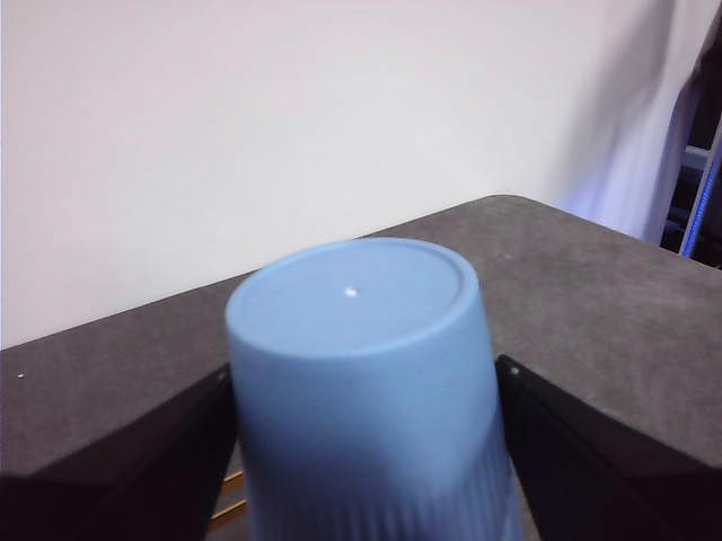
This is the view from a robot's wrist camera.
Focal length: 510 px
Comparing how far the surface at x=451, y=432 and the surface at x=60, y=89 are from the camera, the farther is the surface at x=60, y=89.
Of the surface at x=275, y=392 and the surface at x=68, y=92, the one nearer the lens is the surface at x=275, y=392.
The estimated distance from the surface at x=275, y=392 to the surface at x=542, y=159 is 86 centimeters.
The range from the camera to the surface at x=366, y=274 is 11 centimeters.
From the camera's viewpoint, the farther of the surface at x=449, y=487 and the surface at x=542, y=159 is the surface at x=542, y=159.
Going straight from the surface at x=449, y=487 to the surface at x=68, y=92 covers 51 centimeters.
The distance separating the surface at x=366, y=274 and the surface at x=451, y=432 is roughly 4 centimeters.
